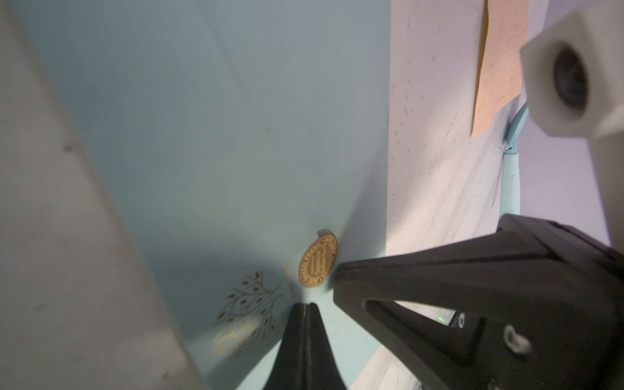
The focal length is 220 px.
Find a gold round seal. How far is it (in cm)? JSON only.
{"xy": [318, 262], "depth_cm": 10.3}
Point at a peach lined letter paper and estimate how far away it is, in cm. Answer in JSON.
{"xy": [499, 60], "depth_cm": 21.6}
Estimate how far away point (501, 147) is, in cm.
32.4
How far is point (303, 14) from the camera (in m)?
0.069
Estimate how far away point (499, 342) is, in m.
0.081
